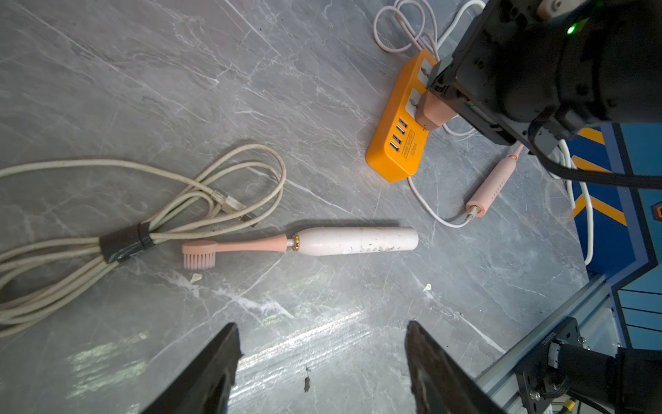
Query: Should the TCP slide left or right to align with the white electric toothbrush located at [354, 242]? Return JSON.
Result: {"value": "right"}
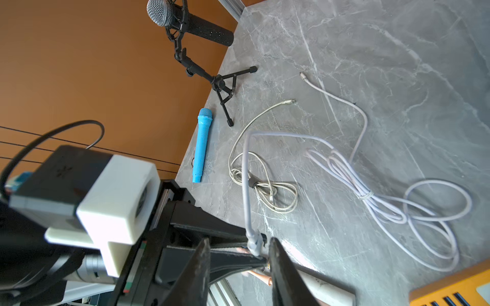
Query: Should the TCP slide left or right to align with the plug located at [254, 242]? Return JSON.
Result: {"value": "right"}
